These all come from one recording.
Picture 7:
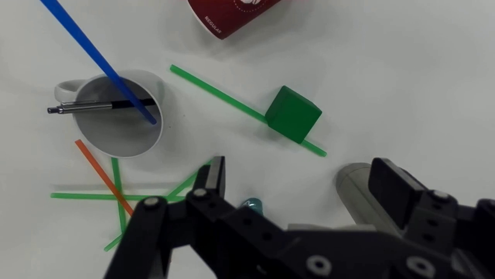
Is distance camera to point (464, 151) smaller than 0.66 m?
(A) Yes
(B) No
(A)

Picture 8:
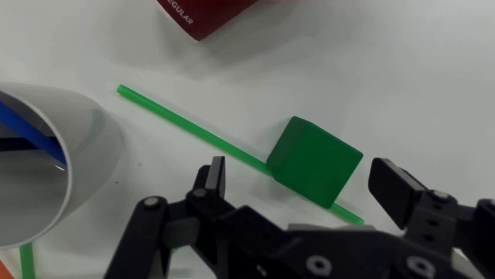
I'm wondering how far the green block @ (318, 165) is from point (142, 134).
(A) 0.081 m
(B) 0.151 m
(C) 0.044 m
(B)

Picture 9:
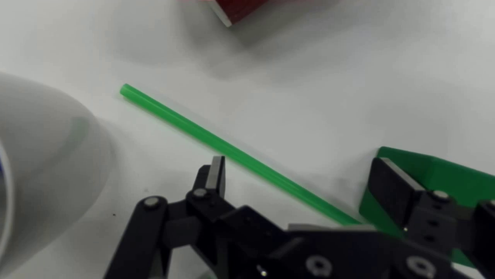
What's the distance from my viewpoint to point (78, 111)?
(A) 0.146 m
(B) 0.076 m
(A)

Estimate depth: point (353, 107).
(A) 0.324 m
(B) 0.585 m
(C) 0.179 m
(C)

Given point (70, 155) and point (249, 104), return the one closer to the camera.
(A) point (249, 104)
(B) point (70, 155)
(B)

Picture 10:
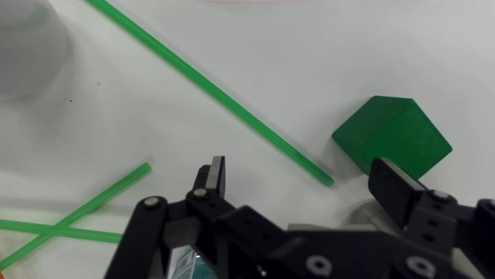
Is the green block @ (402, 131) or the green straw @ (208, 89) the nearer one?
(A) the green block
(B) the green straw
(A)

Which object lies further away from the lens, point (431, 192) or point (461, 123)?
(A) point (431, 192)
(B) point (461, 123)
(B)

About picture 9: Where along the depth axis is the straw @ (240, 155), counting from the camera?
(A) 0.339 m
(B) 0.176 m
(B)

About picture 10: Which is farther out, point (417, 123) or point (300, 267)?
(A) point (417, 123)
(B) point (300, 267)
(A)

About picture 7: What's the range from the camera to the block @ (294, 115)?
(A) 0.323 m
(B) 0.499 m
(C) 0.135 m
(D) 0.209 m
(A)

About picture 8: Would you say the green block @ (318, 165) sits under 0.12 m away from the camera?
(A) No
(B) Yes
(A)

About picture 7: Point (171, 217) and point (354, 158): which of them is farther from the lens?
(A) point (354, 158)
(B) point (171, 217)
(A)

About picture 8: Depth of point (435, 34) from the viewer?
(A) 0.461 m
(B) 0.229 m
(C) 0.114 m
(B)

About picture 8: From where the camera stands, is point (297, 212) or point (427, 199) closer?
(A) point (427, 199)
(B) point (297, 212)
(A)

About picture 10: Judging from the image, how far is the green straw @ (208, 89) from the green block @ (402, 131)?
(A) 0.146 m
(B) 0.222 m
(A)

